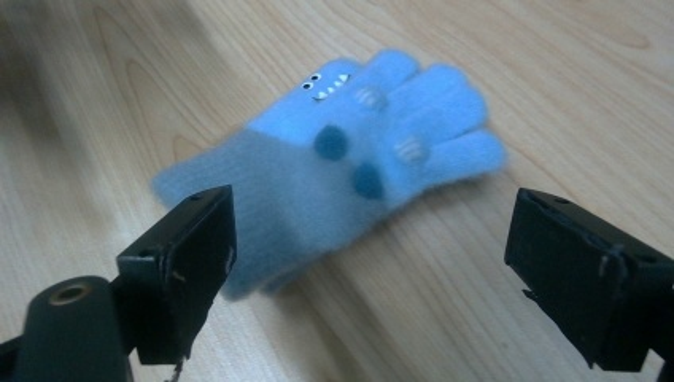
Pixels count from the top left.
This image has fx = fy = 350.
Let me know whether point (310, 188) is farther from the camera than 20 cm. nope
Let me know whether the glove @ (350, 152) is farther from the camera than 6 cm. yep
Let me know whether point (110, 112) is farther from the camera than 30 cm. nope
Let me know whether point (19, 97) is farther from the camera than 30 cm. nope
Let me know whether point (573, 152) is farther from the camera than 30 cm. nope
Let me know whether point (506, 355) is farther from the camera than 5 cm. yep
